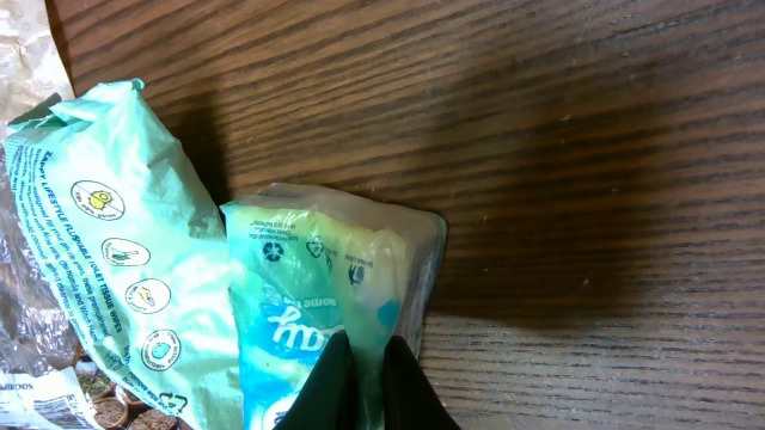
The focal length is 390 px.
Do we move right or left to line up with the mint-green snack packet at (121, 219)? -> Left
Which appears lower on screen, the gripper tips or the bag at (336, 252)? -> The gripper tips
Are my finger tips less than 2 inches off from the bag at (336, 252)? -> Yes
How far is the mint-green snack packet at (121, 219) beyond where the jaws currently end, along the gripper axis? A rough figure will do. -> 2 centimeters
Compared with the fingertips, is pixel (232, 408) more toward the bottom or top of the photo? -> Bottom
